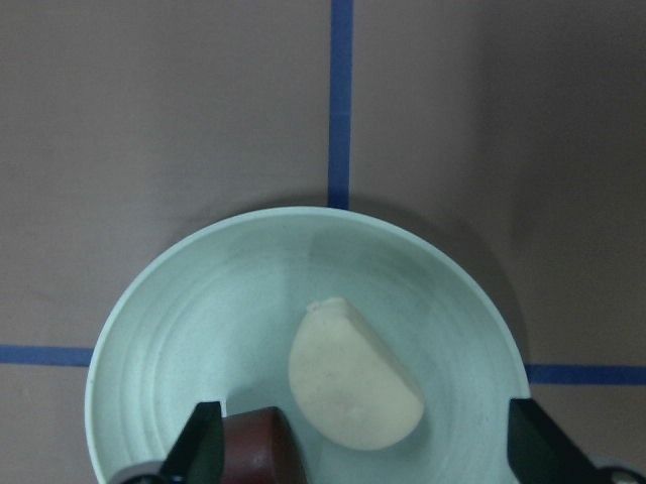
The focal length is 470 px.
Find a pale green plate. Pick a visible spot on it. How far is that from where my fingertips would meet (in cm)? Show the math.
Where the fingertips would meet: pixel (361, 411), depth ≈ 16.0 cm
Pale green plate: pixel (200, 328), depth ≈ 22.7 cm
Ahead = object depth - fingertip depth = 22.7 - 16.0 = 6.7 cm
Right of the fingertips ≈ -7.3 cm
Down from the fingertips ≈ -1.6 cm
Total distance = √(ahead² + right² + down²) = √(6.7² + (-7.3)² + (-1.6)²) = 10.0 cm
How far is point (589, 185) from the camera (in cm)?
21.3
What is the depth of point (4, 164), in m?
0.22
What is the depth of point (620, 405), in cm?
22.7
